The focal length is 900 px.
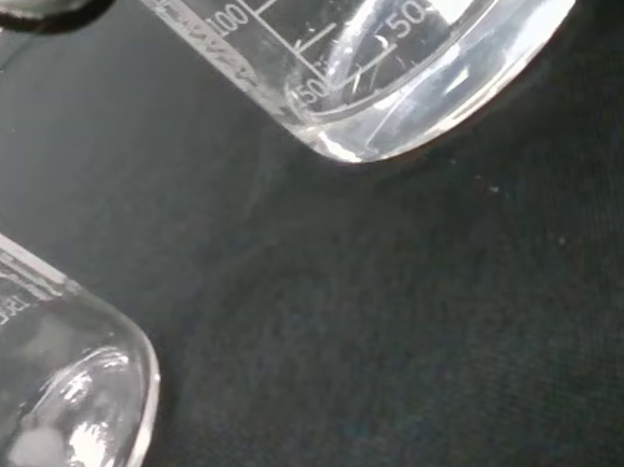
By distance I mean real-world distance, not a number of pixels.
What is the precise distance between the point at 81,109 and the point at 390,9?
0.231 m

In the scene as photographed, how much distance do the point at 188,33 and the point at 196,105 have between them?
0.097 metres

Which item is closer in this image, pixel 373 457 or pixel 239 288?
pixel 373 457

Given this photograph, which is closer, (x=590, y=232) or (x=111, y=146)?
(x=590, y=232)

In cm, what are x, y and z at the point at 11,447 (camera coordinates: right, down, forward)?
(-5.5, 3.9, 16.3)

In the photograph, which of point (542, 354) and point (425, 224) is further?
point (425, 224)

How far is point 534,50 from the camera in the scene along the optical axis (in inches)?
5.23

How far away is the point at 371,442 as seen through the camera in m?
0.112

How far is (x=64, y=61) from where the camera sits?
42.4 cm

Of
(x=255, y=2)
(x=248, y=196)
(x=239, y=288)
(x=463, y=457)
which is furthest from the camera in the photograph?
(x=248, y=196)

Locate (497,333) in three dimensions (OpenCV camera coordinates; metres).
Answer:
(0.022, 0.012, 0.108)

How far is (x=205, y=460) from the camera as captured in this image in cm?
13.6

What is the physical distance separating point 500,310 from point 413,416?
0.016 meters

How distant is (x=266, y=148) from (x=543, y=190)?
8.3 cm

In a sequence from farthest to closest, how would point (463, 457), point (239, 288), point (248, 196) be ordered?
point (248, 196) → point (239, 288) → point (463, 457)

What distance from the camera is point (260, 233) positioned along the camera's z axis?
0.167 m

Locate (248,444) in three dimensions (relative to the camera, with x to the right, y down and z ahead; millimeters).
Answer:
(-9, 30, 130)

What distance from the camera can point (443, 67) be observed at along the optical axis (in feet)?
0.432

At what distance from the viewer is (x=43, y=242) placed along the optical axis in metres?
0.267

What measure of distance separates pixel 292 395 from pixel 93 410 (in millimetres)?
49

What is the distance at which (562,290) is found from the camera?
0.104 meters

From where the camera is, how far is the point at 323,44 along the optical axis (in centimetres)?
13.2
